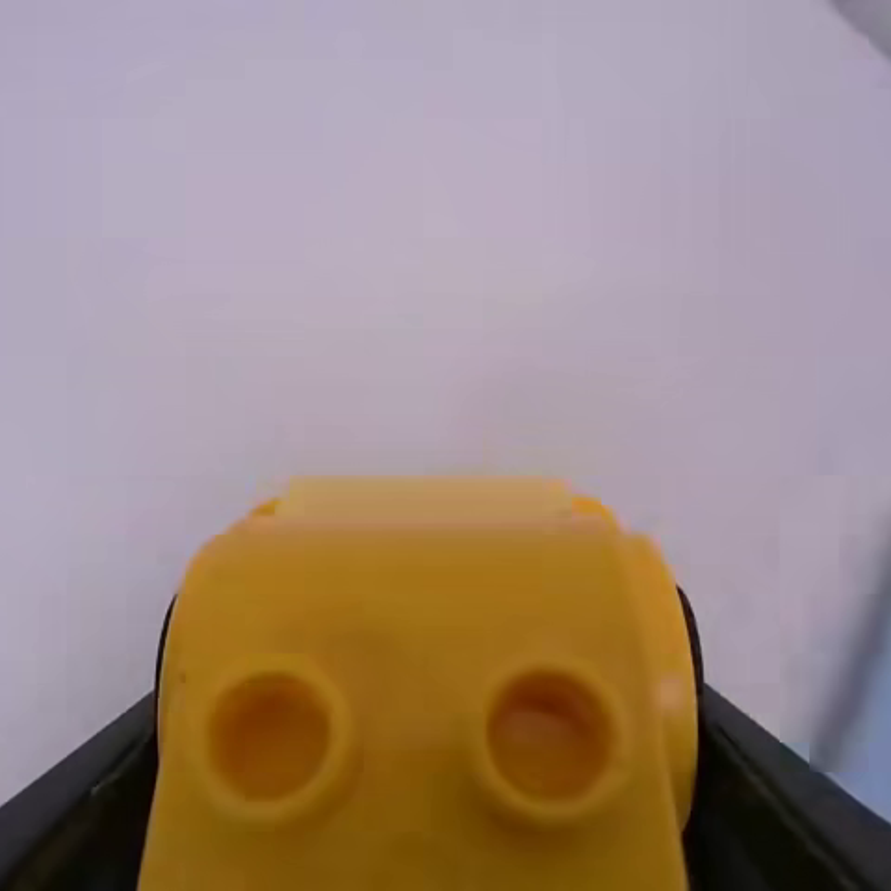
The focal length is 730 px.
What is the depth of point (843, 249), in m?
0.259
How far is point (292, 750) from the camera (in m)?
0.063
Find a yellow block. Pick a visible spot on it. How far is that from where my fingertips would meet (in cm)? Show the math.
Where the fingertips would meet: at (430, 721), depth ~ 9.5 cm
Yellow block: at (426, 687), depth ~ 6.4 cm
Ahead = object depth - fingertip depth = 6.4 - 9.5 = -3.1 cm
Right of the fingertips ~ -0.1 cm
Down from the fingertips ~ -1.4 cm
Straight-line distance = sqrt(ahead**2 + right**2 + down**2) = sqrt((-3.1)**2 + (-0.1)**2 + (-1.4)**2) = 3.4 cm
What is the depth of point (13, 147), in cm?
17.5
